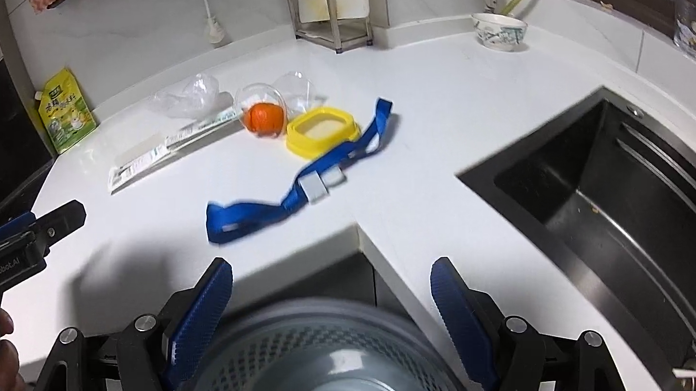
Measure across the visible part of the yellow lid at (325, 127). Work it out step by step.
True span ≈ 7.3 cm
Edges: (287, 146), (351, 116)
Apparent span = sqrt((351 - 287)^2 + (146 - 116)^2) = 71 px
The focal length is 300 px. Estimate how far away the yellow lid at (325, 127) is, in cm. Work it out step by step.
Distance = focal length * true span / apparent span = 300 * 7.3 / 71 = 30.8 cm
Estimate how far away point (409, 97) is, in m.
0.352
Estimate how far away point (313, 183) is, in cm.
24.2
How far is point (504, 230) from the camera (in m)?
0.192
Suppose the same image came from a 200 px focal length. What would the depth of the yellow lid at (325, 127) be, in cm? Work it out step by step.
Distance = focal length * true span / apparent span = 200 * 7.3 / 71 = 20.6 cm
